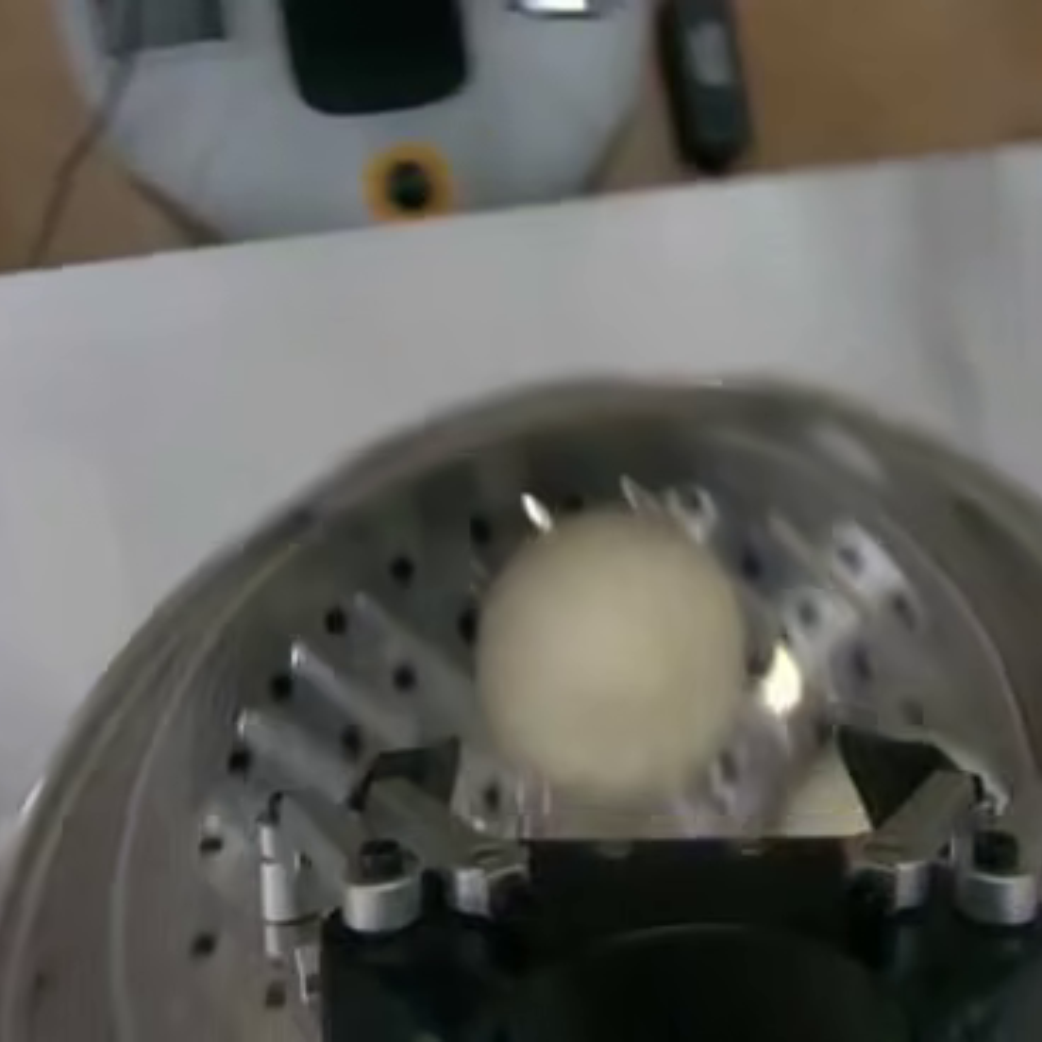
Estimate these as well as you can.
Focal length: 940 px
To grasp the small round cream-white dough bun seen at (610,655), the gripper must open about 7.0 centimeters.
